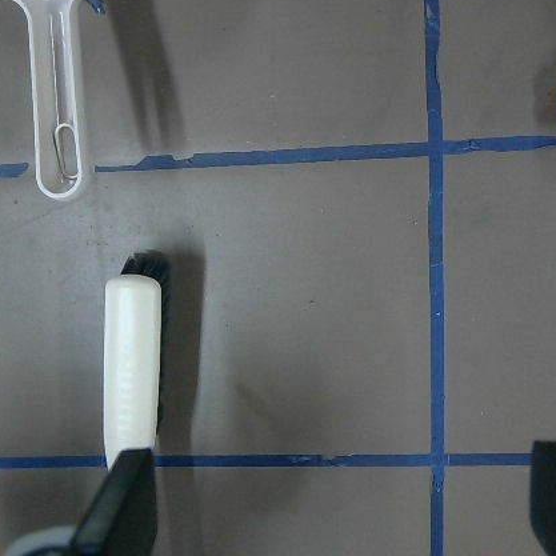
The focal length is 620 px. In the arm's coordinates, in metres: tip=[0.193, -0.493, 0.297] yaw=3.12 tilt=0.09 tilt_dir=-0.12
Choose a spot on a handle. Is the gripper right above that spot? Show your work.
Handle: at (63, 170)
Where the gripper would land: (344, 271)
Gap right in the picture ≈ -0.172 m
Gap up in the picture ≈ 0.078 m
Picture right, in the arm's axes = (cos(yaw), sin(yaw)) = (cos(3.12), sin(3.12)) = (-1.000, 0.022)
Picture up, in the arm's axes = (-sin(yaw), cos(yaw)) = (-0.022, -1.000)
Move = gap right × picture right + gap up × picture up = -0.172 × (-1.000, 0.022) + 0.078 × (-0.022, -1.000) = (0.170, -0.082) m
Target = tip + move = (0.193, -0.493) + (0.170, -0.082) = (0.363, -0.575) m
Length of the move = √(0.170² + (-0.082)²) = 0.189 m
Lined up (within 0.02 m)? 0.189 ≥ 0.02, so no
